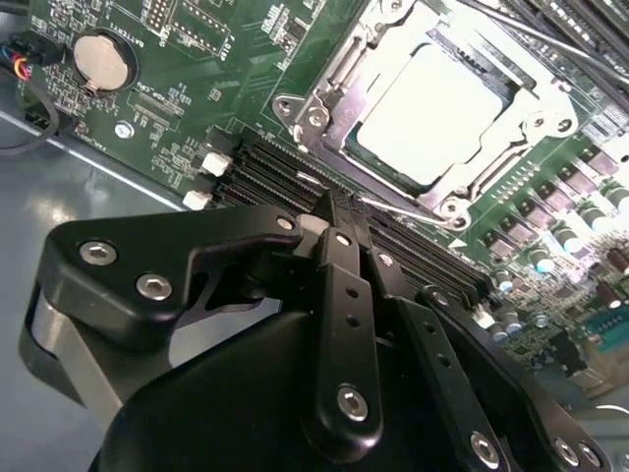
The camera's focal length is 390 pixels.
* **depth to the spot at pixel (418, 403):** 0.076 m.
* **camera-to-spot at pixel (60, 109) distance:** 0.161 m.
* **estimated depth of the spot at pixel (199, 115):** 0.158 m.
